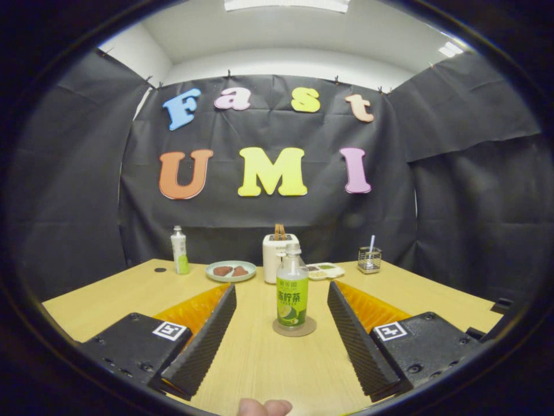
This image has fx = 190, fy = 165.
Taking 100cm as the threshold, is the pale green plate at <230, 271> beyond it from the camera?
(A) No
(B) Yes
(A) No
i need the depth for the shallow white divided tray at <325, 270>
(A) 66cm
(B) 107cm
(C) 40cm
(A) 66cm
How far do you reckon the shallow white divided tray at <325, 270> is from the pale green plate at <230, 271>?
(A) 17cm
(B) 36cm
(B) 36cm
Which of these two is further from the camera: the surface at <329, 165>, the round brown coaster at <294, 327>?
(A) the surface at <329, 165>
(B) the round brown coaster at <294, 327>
(A) the surface at <329, 165>
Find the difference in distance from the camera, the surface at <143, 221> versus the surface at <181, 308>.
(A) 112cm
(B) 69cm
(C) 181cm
(B) 69cm
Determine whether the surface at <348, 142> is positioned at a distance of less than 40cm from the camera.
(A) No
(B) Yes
(A) No
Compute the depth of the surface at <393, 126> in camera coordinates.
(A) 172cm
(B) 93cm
(B) 93cm
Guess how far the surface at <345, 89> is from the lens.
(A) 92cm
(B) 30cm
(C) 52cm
(A) 92cm
